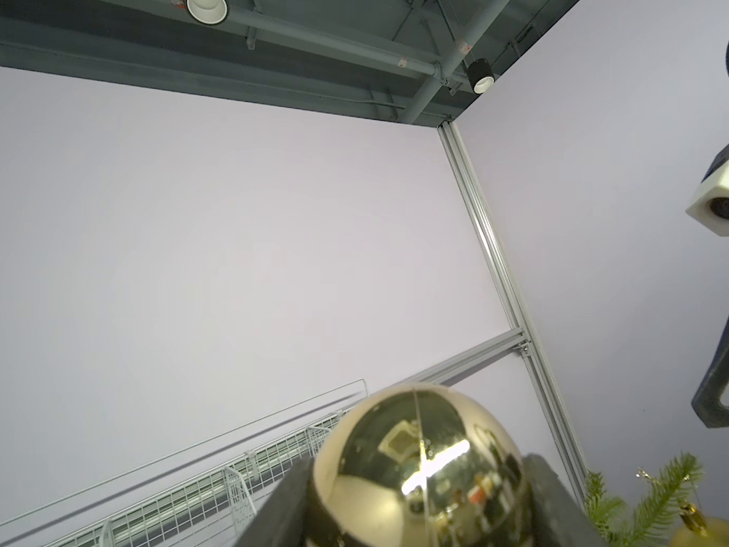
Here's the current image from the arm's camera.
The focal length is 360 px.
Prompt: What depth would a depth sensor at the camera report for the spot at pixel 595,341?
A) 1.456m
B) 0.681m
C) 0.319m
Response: B) 0.681m

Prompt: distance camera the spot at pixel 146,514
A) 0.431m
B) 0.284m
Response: A) 0.431m

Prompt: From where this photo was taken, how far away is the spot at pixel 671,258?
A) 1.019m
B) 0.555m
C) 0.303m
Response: B) 0.555m

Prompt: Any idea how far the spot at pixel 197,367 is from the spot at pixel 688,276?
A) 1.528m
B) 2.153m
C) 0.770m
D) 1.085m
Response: C) 0.770m

